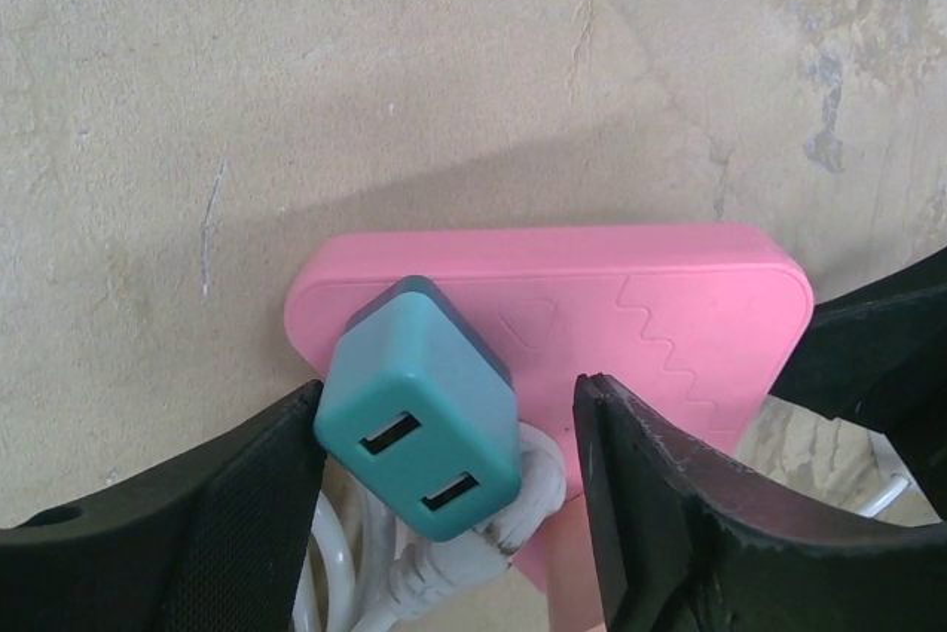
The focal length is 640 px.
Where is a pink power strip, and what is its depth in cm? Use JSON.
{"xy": [663, 305], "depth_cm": 15.7}
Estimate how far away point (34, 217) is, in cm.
15.4
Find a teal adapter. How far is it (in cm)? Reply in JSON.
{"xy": [418, 400], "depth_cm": 12.0}
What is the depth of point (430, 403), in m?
0.12
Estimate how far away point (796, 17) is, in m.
0.29
